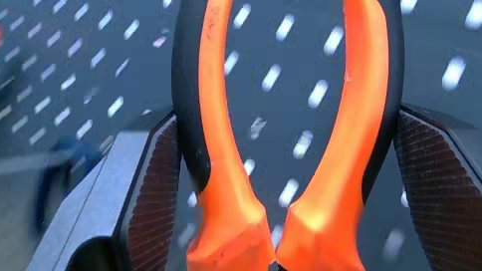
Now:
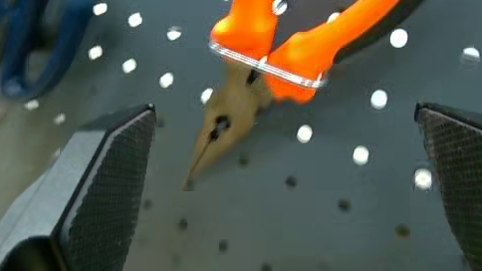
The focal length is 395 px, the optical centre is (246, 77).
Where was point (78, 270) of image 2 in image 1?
on the gripper
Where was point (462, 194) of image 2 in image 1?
on the gripper
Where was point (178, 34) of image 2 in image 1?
hidden
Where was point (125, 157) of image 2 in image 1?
on the gripper
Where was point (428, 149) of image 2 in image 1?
on the gripper
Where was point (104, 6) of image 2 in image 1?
hidden
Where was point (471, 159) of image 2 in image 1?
on the gripper
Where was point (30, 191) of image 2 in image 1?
on the gripper
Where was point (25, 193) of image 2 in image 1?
on the gripper
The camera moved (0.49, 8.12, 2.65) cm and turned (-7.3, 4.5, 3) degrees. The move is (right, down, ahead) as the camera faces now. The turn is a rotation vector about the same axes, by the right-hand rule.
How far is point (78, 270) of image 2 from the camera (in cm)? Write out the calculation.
Same point in image 1: it moves with the camera, so can't triangulate
Estimated depth: about 6.2 cm
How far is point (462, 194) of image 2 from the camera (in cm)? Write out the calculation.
Same point in image 1: it moves with the camera, so can't triangulate
Estimated depth: about 8.4 cm
